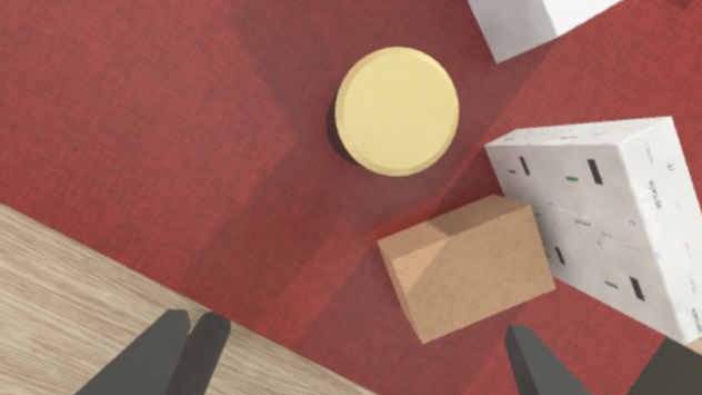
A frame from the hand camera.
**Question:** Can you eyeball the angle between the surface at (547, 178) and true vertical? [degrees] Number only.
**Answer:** 0

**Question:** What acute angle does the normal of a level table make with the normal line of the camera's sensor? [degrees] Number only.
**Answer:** 9

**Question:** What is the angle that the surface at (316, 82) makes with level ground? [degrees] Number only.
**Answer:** 0

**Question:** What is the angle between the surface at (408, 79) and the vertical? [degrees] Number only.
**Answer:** 90

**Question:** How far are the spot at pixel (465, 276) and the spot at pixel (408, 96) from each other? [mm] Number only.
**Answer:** 143

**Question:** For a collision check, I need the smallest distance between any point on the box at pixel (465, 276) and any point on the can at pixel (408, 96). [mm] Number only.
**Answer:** 59

